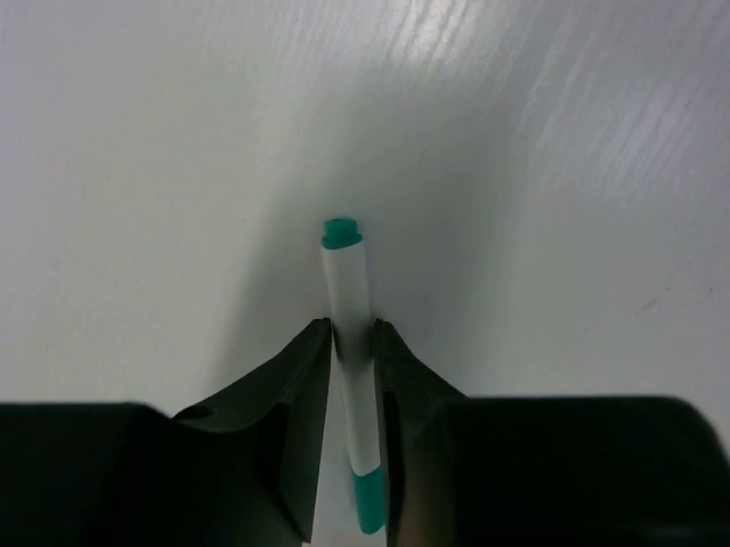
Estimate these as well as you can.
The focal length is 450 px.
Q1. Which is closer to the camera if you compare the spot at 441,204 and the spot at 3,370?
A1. The spot at 441,204.

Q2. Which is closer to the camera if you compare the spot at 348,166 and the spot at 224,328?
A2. The spot at 348,166.

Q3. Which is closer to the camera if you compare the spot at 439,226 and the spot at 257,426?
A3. The spot at 257,426.

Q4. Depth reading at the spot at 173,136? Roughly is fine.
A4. Approximately 13 cm.

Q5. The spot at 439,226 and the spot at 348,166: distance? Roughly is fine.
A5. Approximately 3 cm.

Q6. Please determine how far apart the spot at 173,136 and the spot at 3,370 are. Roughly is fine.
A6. Approximately 12 cm.

